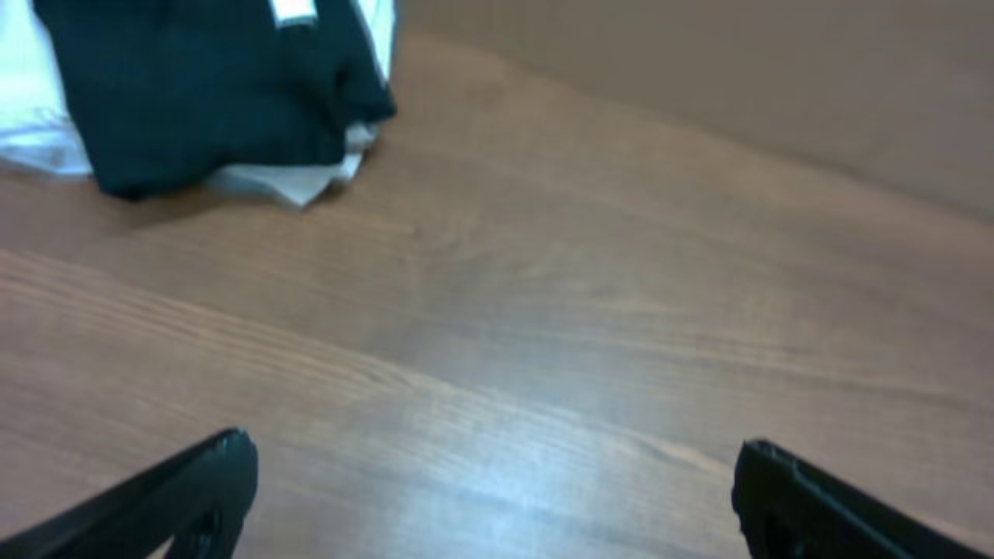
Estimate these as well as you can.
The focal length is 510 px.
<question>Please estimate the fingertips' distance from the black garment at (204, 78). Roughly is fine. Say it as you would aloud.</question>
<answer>Thirty-seven centimetres</answer>
